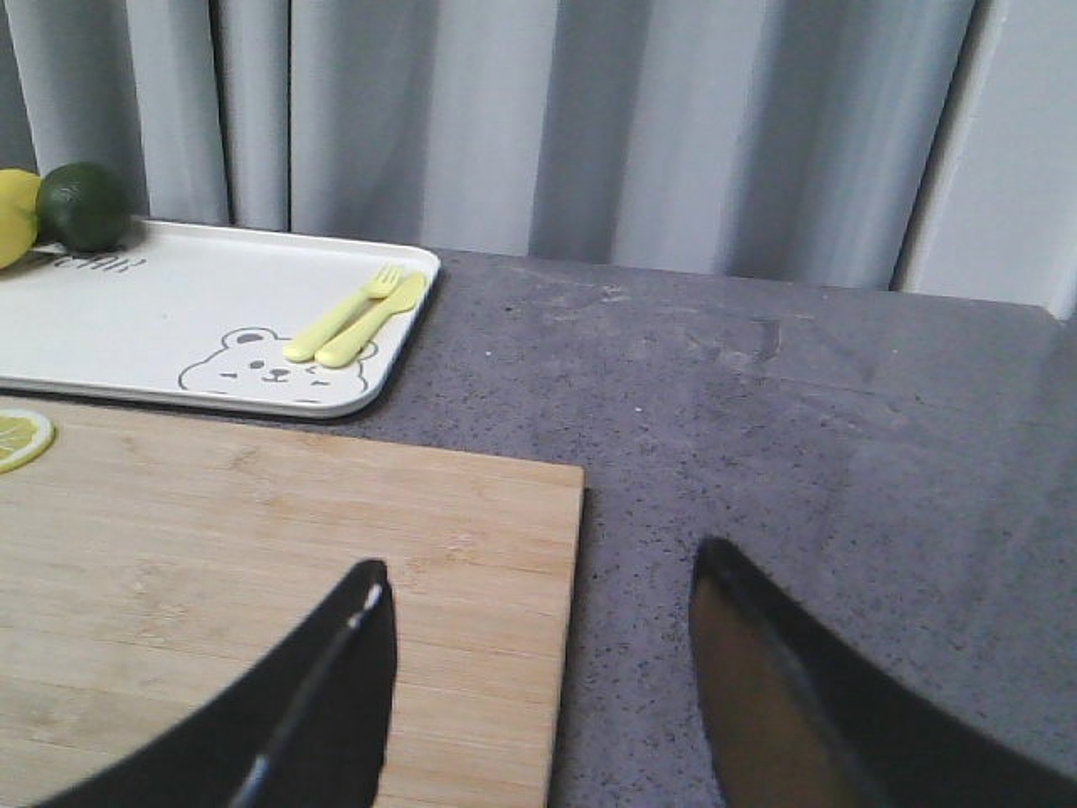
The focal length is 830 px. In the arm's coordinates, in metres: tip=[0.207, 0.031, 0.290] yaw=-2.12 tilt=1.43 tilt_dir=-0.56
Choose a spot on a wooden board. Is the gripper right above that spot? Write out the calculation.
Wooden board: pixel (170, 542)
Spot straight below the gripper: below the picture
Error right in the picture ≈ -0.158 m
Error up in the picture ≈ 0.201 m
Picture right, in the arm's axes = (cos(yaw), sin(yaw)) = (cos(-2.12), sin(-2.12)) = (-0.522, -0.853)
Picture up, in the arm's axes = (-sin(yaw), cos(yaw)) = (0.853, -0.522)
Move = error right · picture right + error up · picture up = -0.158 · (-0.522, -0.853) + 0.201 · (0.853, -0.522) = (0.254, 0.030) m
New position = tip + move = (0.207, 0.031) + (0.254, 0.030) = (0.461, 0.061) m
Distance to move = √(0.254² + 0.030²) = 0.256 m
Lined up (within 0.02 m)? 0.256 ≥ 0.02, so no
